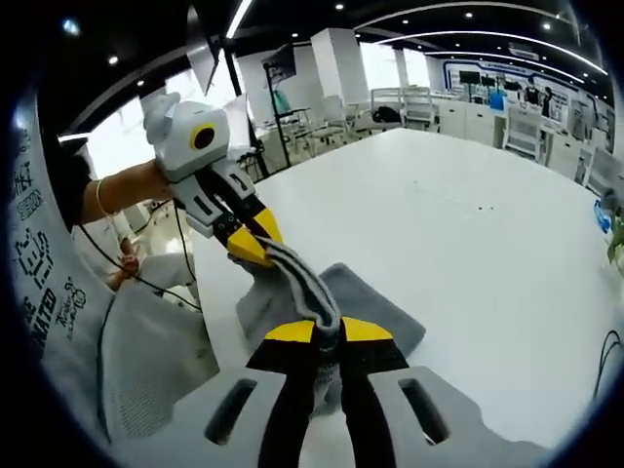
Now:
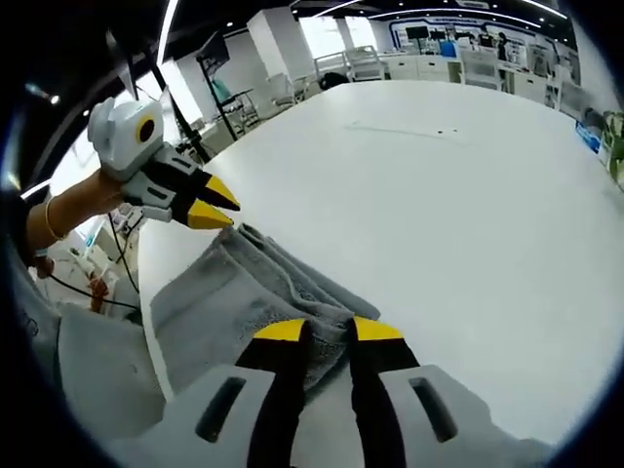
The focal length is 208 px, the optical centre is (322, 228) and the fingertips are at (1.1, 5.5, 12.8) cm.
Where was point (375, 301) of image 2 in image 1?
[421, 322]
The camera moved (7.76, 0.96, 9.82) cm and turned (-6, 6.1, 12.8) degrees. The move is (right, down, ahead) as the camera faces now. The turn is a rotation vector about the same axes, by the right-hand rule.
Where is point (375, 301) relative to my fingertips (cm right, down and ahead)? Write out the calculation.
Match in image 1: (421, 322)
Lens distortion: too large to triangulate
Depth ≈ 16.4 cm
Right of the camera ≈ 4.5 cm
Down from the camera ≈ 6.2 cm
From the fingertips = (right, down, depth) - fingertips = (4.5, 6.2, 16.4) - (1.1, 5.5, 12.8) = (3.4, 0.7, 3.6) cm
Between the fingers? no
